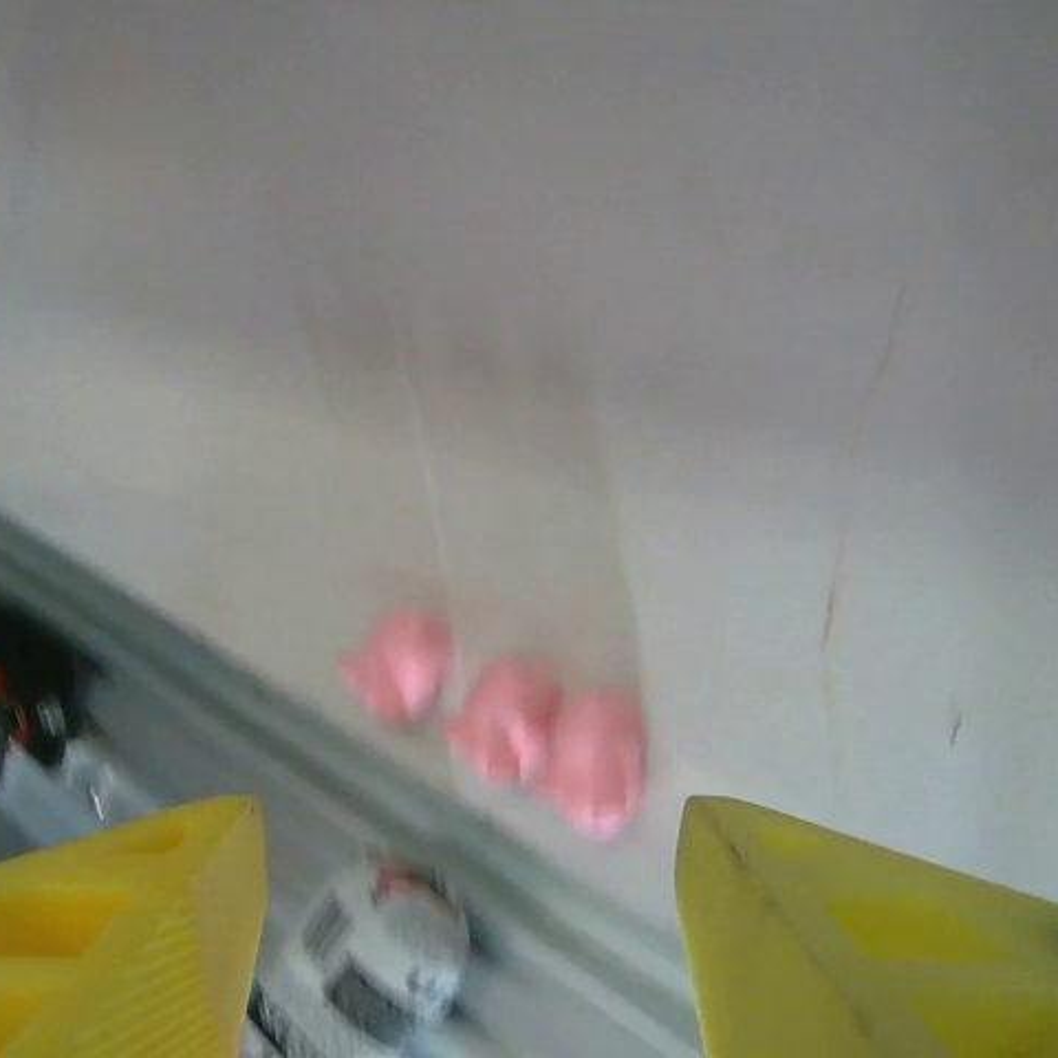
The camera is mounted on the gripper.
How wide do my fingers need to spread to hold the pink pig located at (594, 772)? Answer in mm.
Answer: 31 millimeters
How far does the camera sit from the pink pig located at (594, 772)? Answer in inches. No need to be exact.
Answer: 11 inches
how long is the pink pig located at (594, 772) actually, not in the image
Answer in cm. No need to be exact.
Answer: 4 centimeters
